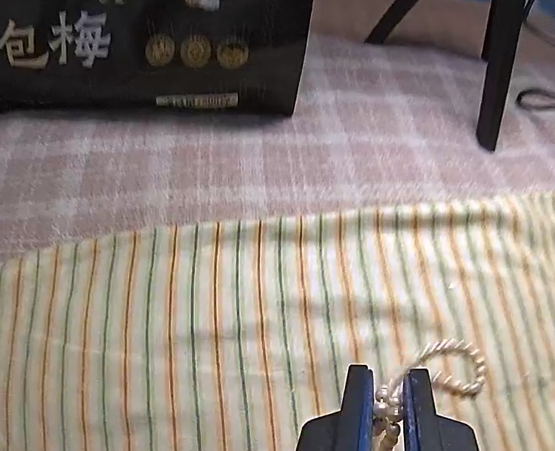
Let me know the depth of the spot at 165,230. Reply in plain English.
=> The z-distance from the camera to the spot at 165,230 is 21.0 centimetres.
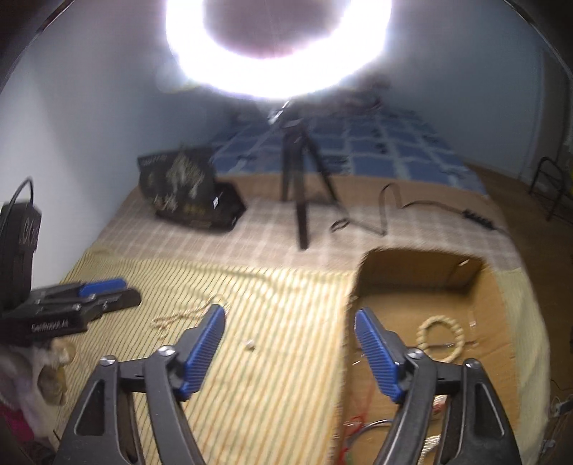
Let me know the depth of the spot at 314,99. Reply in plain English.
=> The z-distance from the camera to the spot at 314,99 is 81.5 centimetres.
